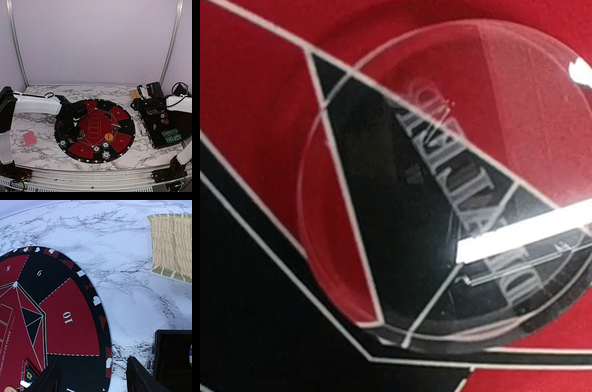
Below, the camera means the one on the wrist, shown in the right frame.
How far does pixel <252, 330> lie from the point of view of this shot? No need to be exact.
=> 9 cm
What depth would a depth sensor at the camera report for pixel <412, 167>? No need to be exact.
=> 7 cm
I want to know how far pixel <223, 92> is from the camera. No need to be exact.
=> 7 cm
Is the camera more than 12 cm away from pixel <299, 383>? Write 1 for yes and 0 for no.
=> 0
I need to know: is pixel <293, 21> nearer the camera than pixel <228, 383> is? Write 1 for yes and 0 for no.
=> 1
Give me the range from the camera to pixel <576, 279>. No need to be exact.
=> 8 cm
Q: distance between pixel <293, 21> and pixel <576, 279>? No need to be exact.
=> 7 cm
